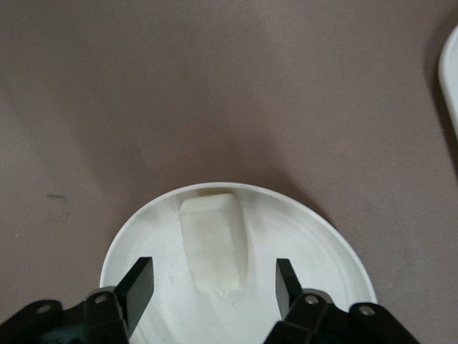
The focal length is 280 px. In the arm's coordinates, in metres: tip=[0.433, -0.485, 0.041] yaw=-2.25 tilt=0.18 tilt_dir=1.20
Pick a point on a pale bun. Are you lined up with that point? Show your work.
Pale bun: pixel (214, 241)
Where the gripper would land: (217, 271)
Offset right in the picture ≈ -0.002 m
Offset up in the picture ≈ 0.019 m
Picture right, in the arm's axes = (cos(yaw), sin(yaw)) = (cos(-2.25), sin(-2.25)) = (-0.628, -0.778)
Picture up, in the arm's axes = (-sin(yaw), cos(yaw)) = (0.778, -0.628)
Move = offset right · picture right + offset up · picture up = -0.002 · (-0.628, -0.778) + 0.019 · (0.778, -0.628) = (0.016, -0.010) m
New position = tip + move = (0.433, -0.485) + (0.016, -0.010) = (0.449, -0.495) m
Distance to move = √(0.016² + (-0.010)²) = 0.019 m
Lined up (within 0.02 m)? 0.019 < 0.02, so yes
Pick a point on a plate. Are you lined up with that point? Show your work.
Plate: pixel (308, 233)
Where the gripper would land: (217, 271)
Offset right in the picture ≈ 0.057 m
Offset up in the picture ≈ 0.017 m
Picture right, in the arm's axes = (cos(yaw), sin(yaw)) = (cos(-2.25), sin(-2.25)) = (-0.628, -0.778)
Picture up, in the arm's axes = (-sin(yaw), cos(yaw)) = (0.778, -0.628)
Move = offset right · picture right + offset up · picture up = 0.057 · (-0.628, -0.778) + 0.017 · (0.778, -0.628) = (-0.023, -0.055) m
New position = tip + move = (0.433, -0.485) + (-0.023, -0.055) = (0.410, -0.540) m
Distance to move = √((-0.023)² + (-0.055)²) = 0.060 m
Lined up (within 0.02 m)? 0.060 ≥ 0.02, so no
